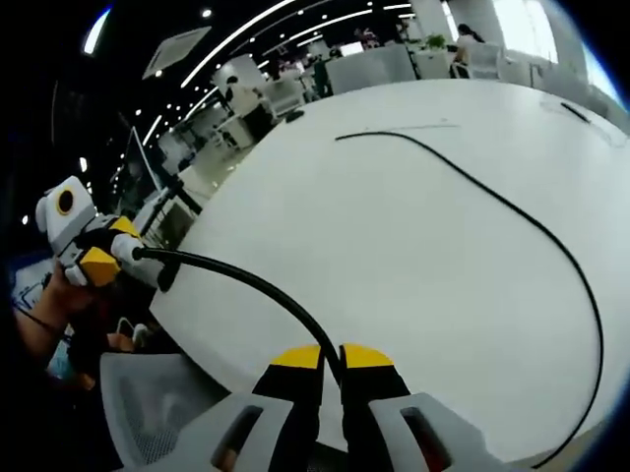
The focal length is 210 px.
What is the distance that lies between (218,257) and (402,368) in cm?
38.0

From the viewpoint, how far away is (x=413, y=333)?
0.571ft

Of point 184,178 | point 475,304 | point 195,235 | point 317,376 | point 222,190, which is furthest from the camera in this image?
point 184,178

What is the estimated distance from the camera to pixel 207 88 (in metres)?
3.81

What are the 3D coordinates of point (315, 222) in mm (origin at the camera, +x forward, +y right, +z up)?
(326, -14, 35)

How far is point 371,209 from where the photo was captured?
0.963ft

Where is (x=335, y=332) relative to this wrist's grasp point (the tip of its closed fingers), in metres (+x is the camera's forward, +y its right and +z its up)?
(0.082, 0.007, -0.031)

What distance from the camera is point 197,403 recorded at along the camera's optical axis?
0.19 meters

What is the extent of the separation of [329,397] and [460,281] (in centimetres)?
17.7

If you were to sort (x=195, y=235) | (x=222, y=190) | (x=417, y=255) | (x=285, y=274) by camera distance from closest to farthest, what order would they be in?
(x=417, y=255), (x=285, y=274), (x=195, y=235), (x=222, y=190)

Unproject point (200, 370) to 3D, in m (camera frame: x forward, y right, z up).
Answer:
(0.250, -0.202, -0.204)

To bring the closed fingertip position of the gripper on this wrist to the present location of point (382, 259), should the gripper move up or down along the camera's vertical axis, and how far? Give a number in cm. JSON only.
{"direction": "up", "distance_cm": 4.6}

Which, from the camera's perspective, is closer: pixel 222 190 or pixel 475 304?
pixel 475 304

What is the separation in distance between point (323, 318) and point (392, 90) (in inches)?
34.69

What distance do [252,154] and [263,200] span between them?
16.23 inches

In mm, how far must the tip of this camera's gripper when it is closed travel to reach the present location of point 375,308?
96

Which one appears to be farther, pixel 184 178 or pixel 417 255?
pixel 184 178

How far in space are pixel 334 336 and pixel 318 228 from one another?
16.5cm

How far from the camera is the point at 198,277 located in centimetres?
37.9

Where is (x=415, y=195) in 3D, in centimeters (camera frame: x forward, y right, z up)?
(27.6, 13.3, 7.3)

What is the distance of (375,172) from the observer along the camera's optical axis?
344 millimetres

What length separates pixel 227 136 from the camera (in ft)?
11.79

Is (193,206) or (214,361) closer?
(214,361)

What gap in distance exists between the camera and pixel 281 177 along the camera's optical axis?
18.91 inches

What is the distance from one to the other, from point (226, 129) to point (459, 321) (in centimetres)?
449.5

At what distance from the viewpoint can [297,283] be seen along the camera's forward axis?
0.27 m

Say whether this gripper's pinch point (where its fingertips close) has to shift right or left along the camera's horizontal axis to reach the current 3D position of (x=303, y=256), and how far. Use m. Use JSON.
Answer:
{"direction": "left", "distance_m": 0.033}
